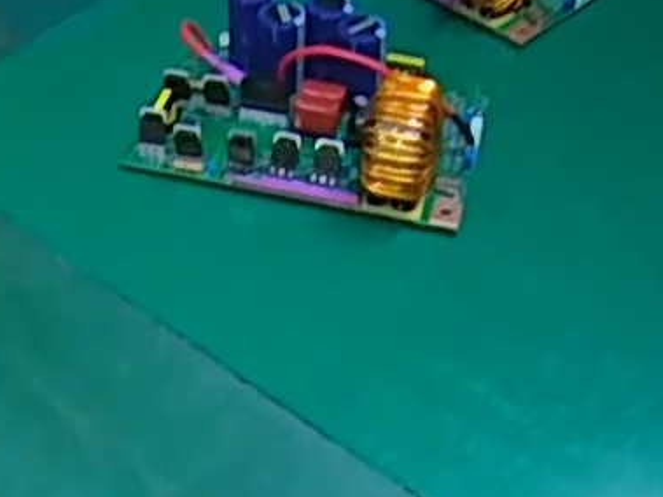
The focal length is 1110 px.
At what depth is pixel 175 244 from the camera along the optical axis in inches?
22.98

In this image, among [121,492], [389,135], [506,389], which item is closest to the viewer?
[121,492]

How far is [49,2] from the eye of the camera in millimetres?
746

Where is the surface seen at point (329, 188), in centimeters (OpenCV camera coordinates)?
(-0.1, -3.3, 61.3)

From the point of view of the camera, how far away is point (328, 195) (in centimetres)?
61.1

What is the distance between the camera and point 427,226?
0.61m

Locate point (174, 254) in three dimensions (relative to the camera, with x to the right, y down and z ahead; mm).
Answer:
(-83, 3, 579)

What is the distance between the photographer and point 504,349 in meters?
0.55

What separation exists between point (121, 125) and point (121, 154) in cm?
2.7

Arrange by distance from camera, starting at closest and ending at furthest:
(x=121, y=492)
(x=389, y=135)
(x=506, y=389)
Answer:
(x=121, y=492), (x=506, y=389), (x=389, y=135)

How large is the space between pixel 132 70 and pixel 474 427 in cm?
32.1

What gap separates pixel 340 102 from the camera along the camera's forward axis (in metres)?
0.65

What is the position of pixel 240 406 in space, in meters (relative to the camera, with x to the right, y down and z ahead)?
(-0.043, 0.075, 0.518)

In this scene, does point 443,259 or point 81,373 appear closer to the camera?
point 81,373

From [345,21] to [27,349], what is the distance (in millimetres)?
264

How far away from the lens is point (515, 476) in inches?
19.51

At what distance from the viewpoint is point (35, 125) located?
25.59 inches

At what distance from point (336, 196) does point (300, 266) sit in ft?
0.18

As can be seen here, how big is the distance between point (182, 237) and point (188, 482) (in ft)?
0.49

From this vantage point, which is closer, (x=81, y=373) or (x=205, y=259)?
(x=81, y=373)

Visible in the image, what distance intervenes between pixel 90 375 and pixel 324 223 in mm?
158

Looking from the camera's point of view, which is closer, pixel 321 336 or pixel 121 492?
pixel 121 492

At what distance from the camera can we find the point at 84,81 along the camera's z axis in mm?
682
